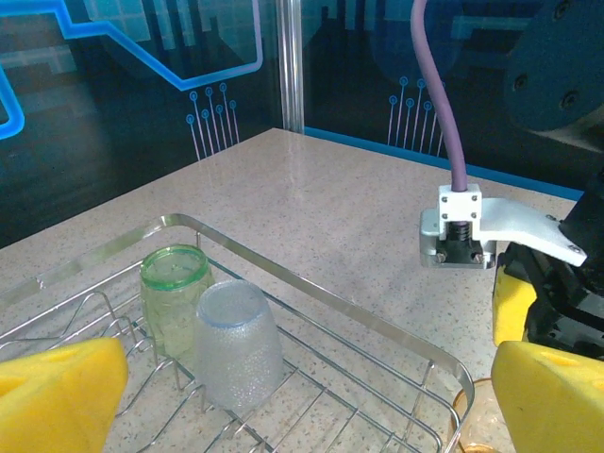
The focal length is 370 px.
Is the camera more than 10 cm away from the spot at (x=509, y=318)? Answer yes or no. Yes.
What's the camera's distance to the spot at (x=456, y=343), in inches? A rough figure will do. 14 in.
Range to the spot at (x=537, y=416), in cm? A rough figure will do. 8 cm.
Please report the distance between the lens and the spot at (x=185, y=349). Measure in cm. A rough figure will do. 32 cm.
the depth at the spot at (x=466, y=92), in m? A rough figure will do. 0.65 m.
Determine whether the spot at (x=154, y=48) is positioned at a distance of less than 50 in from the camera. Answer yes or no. Yes.
